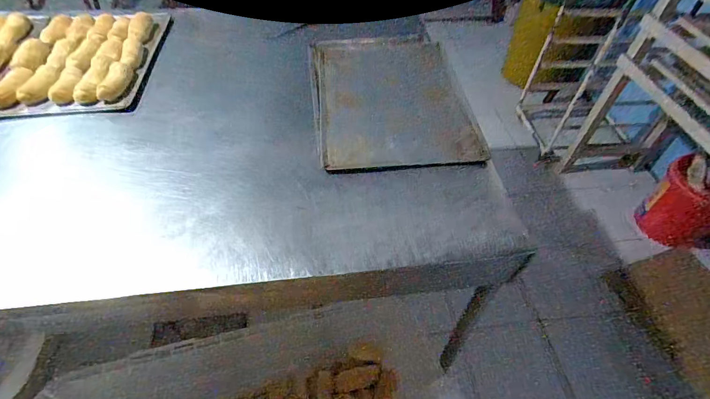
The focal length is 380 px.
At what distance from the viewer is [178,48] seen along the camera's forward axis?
1.001 meters

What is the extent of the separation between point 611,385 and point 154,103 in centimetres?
103.3

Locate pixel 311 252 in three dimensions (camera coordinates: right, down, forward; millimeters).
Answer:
(-72, 87, 621)

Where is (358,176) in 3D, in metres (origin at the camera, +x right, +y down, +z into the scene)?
(0.008, -0.045, 0.728)

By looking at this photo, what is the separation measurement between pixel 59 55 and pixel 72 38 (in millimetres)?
74

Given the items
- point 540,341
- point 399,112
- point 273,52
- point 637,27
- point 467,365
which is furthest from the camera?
point 637,27

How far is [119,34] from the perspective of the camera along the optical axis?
3.344 ft

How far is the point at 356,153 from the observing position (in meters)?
0.759

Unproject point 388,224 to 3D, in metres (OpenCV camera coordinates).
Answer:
(0.059, 0.043, 0.654)

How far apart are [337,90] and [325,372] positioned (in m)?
0.685

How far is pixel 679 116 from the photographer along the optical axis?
1.290 metres

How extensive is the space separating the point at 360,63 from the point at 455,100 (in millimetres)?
275

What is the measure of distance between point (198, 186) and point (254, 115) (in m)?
0.236

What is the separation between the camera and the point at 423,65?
990 millimetres

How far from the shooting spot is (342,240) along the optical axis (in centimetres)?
63.9

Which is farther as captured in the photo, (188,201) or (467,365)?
(467,365)

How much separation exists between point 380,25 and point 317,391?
1.040m

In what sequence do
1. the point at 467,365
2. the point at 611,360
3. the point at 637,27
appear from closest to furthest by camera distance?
1. the point at 611,360
2. the point at 467,365
3. the point at 637,27

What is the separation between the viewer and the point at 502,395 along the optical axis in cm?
70.3

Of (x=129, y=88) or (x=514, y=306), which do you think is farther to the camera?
(x=129, y=88)

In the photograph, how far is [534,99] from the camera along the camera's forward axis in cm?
221.1

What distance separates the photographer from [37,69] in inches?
35.10

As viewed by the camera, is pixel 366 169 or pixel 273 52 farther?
pixel 273 52
